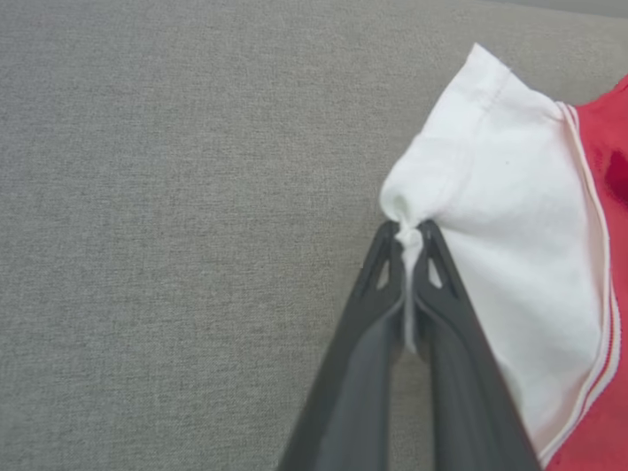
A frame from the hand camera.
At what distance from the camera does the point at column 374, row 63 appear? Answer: 317 mm.
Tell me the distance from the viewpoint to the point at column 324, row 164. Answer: 269 mm.
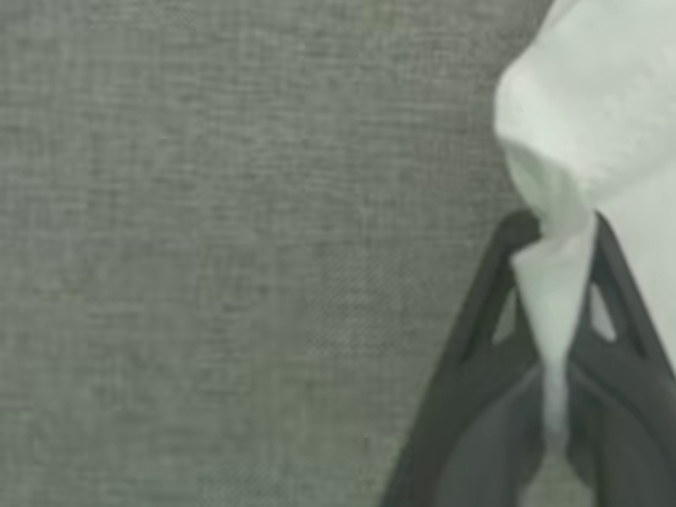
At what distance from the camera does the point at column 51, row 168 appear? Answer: 145 mm.
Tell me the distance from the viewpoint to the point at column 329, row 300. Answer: 139 mm.
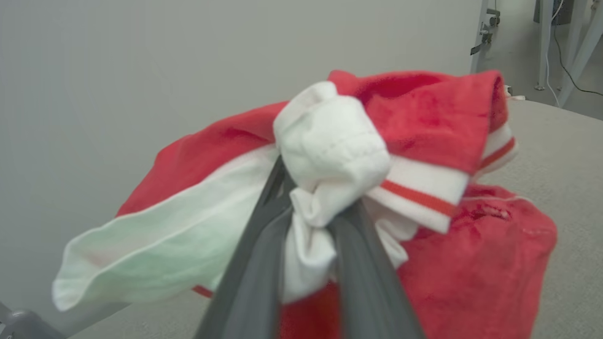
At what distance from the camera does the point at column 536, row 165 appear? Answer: 472 mm.
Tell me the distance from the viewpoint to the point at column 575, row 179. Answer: 438 mm.
